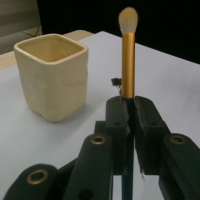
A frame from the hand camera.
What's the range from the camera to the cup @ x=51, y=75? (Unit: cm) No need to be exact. Close to 23 cm.
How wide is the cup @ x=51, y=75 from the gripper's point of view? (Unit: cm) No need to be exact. About 10 cm, judging by the image.
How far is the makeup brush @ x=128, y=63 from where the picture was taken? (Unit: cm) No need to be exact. Around 9 cm.
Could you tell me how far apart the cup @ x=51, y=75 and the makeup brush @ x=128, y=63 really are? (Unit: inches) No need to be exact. My estimate is 6 in.
